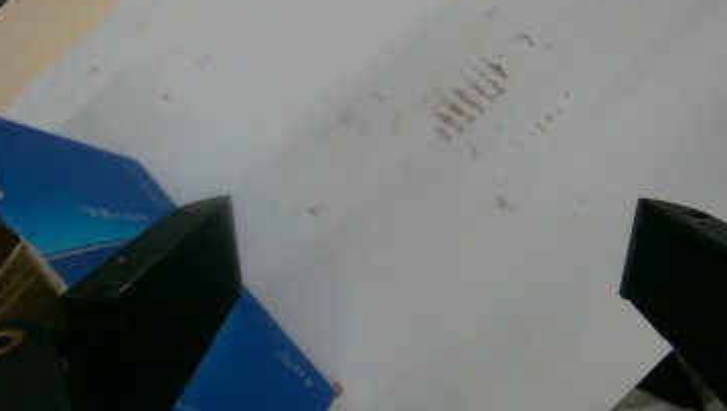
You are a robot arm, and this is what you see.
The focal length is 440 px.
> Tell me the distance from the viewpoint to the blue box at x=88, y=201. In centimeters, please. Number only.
25.0
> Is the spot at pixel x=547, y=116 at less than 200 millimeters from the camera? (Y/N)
N
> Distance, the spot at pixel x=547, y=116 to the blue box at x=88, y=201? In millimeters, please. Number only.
309
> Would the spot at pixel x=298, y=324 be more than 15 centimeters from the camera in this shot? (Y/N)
Y
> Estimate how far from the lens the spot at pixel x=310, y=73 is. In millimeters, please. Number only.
350
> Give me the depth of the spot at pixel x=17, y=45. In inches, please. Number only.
15.6
